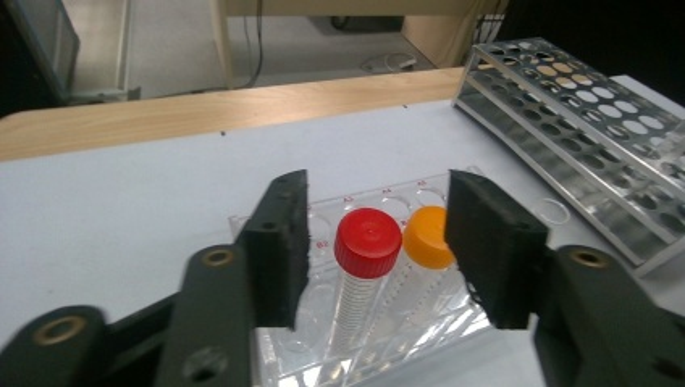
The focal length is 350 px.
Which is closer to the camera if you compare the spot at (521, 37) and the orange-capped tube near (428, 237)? The orange-capped tube near (428, 237)
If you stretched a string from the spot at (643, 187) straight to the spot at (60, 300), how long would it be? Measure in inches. 15.9 in
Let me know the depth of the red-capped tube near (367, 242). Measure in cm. 10.6 cm
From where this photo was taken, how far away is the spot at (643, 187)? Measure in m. 0.262 m
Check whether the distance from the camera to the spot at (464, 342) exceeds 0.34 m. No
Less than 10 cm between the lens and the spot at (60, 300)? No
